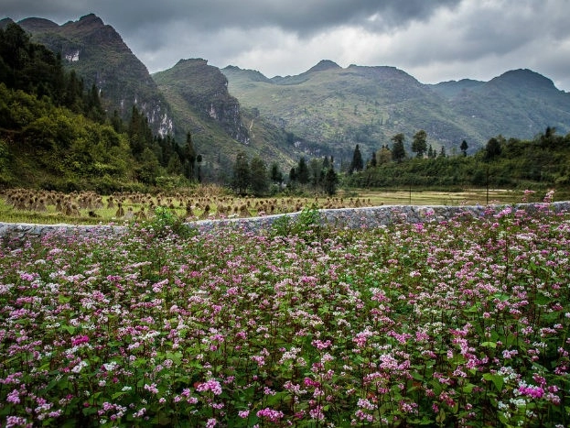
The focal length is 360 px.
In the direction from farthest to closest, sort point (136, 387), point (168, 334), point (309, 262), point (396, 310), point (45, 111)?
point (45, 111) → point (309, 262) → point (396, 310) → point (168, 334) → point (136, 387)

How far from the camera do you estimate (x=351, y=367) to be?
3582 millimetres

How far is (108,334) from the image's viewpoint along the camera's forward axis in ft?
14.0

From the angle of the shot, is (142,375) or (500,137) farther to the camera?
(500,137)

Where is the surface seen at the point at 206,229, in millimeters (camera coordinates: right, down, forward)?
(-2898, 575, 13324)

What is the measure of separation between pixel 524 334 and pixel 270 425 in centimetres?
314

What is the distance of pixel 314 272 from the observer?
6856 millimetres

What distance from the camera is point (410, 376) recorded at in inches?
138

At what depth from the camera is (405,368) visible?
12.1ft

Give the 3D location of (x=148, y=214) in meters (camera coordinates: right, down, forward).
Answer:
(-6.86, 0.05, 18.24)

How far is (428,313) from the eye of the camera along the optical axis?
526cm

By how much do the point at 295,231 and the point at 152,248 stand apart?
5266mm

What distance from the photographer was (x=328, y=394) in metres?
3.53

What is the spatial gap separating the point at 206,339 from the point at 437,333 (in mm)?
2887

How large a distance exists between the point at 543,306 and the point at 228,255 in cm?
616

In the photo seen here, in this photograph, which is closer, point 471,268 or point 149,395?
point 149,395

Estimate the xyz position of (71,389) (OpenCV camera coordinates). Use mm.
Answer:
(-2048, 1681, 3490)

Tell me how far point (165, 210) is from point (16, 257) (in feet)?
16.2

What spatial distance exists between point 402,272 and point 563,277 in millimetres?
2781

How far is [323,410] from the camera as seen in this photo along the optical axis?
3.18 metres

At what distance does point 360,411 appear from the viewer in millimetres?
2892

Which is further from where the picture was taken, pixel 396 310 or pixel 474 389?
pixel 396 310

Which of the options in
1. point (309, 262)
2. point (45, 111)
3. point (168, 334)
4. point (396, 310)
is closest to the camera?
point (168, 334)
